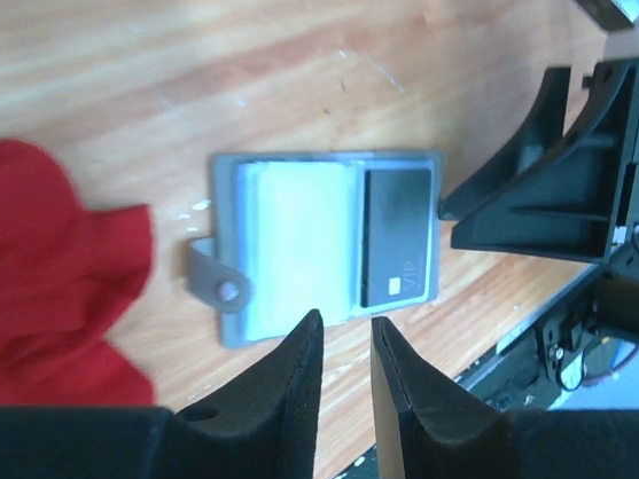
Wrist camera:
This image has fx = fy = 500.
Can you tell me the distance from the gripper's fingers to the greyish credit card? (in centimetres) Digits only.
17.2
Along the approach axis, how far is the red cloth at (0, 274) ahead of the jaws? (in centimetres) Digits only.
2.7
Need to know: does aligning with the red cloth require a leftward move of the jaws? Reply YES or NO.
YES
